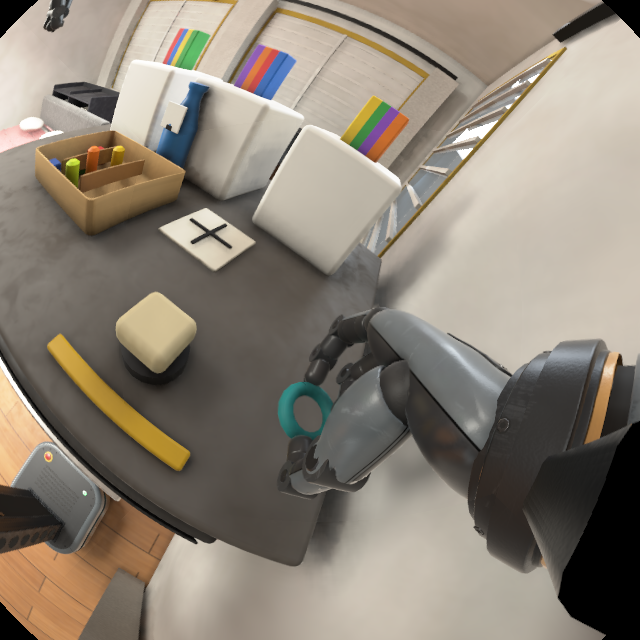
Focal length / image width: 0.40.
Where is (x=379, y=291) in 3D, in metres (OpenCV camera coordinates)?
(0.136, -0.065, 0.576)

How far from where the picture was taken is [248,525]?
0.458ft

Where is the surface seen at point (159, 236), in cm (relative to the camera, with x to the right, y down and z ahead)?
(-19.4, -10.1, 25.8)

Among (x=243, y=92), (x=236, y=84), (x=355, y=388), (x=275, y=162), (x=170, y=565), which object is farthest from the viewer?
(x=170, y=565)

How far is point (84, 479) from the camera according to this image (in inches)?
24.18

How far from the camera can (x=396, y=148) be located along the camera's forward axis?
5.259 feet

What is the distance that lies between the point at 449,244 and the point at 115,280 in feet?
1.50

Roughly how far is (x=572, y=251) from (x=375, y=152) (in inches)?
11.60

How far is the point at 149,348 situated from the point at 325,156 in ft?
0.99

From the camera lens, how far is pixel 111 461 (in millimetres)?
114

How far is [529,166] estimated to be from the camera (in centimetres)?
23.9

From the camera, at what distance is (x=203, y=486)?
0.14m

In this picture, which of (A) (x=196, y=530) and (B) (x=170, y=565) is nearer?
(A) (x=196, y=530)

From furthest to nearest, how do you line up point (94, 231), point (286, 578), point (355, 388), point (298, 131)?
point (298, 131), point (94, 231), point (286, 578), point (355, 388)

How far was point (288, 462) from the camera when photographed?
0.12m

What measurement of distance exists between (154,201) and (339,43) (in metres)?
2.33

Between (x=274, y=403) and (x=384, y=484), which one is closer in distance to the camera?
(x=384, y=484)

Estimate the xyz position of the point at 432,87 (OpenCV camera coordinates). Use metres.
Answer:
(0.834, -1.724, 1.216)

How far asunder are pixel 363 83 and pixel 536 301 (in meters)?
2.29

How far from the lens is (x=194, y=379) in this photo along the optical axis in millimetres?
191

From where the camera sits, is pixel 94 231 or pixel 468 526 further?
pixel 94 231

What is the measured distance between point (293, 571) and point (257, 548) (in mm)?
100

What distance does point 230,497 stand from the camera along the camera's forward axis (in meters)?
0.15
